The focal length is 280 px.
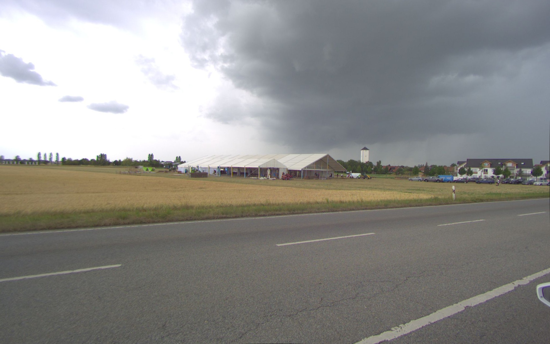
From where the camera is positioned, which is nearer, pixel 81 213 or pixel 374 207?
pixel 81 213

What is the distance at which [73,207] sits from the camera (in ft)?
35.3

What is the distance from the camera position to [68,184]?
82.5ft

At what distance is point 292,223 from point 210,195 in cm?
867

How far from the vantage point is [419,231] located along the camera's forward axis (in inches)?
297

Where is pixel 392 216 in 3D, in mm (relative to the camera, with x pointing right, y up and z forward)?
(4246, -1495, 10429)

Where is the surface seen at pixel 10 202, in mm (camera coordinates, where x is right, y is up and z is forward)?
(-10563, -1089, 11178)

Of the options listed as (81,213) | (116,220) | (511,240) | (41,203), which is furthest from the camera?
(41,203)

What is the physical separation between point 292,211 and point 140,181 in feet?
87.5

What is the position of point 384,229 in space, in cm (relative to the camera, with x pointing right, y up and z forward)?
(298, -148, 784)

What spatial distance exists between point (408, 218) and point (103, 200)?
40.5 feet

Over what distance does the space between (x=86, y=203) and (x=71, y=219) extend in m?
3.99

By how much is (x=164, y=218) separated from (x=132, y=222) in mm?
907

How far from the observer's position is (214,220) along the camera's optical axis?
884 cm

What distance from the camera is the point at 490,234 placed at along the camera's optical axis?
7.40 m

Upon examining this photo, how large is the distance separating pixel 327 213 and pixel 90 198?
10.8 metres

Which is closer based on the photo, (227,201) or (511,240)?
(511,240)

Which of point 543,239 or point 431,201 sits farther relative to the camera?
point 431,201

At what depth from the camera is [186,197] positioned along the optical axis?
15176 mm

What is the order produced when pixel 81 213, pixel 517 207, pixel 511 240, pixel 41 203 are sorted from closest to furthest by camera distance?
pixel 511 240 → pixel 81 213 → pixel 41 203 → pixel 517 207

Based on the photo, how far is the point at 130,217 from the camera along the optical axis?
8.57 m

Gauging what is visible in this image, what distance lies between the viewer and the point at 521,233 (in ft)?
24.6

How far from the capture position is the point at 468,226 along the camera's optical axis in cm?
846
